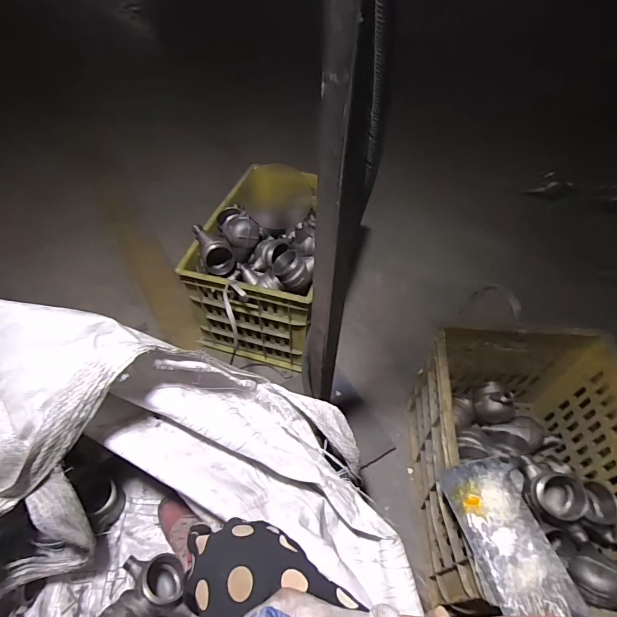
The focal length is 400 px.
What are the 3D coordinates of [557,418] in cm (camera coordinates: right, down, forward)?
(59.4, 26.7, 100.6)

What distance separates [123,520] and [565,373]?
1.023 metres

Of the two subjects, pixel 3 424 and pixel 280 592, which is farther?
pixel 3 424

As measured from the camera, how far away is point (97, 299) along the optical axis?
4.533 ft

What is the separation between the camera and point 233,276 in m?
1.046

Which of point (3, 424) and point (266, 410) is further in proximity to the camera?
point (266, 410)

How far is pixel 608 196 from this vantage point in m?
1.774

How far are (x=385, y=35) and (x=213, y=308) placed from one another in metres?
0.827

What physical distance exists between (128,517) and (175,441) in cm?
25.4

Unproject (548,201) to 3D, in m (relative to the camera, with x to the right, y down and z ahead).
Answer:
(0.995, -0.442, 1.815)

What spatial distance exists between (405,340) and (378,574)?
29.06 inches

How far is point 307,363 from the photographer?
80.1 cm

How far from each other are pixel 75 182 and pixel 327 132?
1.288 m

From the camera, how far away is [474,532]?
2.009 feet

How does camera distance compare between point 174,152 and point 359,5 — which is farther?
point 174,152

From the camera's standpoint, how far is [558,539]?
791mm

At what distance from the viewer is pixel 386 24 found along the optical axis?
0.327m

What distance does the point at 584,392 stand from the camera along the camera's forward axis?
0.931 metres

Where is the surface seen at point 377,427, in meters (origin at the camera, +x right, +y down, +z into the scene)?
(0.175, 0.312, 1.047)

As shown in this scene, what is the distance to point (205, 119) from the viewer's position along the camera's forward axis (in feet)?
7.012

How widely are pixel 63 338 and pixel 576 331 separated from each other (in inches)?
39.19

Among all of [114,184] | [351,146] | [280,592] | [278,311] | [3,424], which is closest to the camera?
[280,592]

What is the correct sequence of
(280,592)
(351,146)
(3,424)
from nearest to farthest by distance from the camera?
(280,592), (351,146), (3,424)
